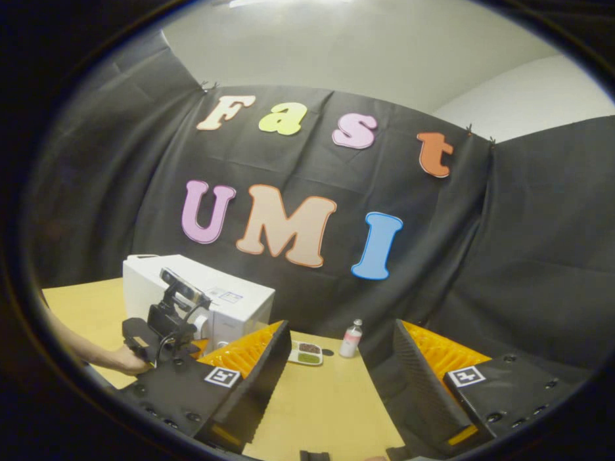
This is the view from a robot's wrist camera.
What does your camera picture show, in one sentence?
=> It shows a fisheye view of my gripper over a wooden table holding a white box, a bottle and a small dish, with colourful letters on a black curtain behind.
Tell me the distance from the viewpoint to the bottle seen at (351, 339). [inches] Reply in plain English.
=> Roughly 25.7 inches.
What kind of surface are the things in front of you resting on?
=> A light wooden table
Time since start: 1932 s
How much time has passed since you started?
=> 1932 s
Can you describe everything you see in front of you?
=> I see a light wooden table with a large white box, a small bottle and a small white dish with compartments on it, and my two black and orange gripper fingers reach in from below. On the left, a person's hand is by a black device in front of the box. Behind the table hangs a black cloth with colourful letters spelling 'Fast UMI'.
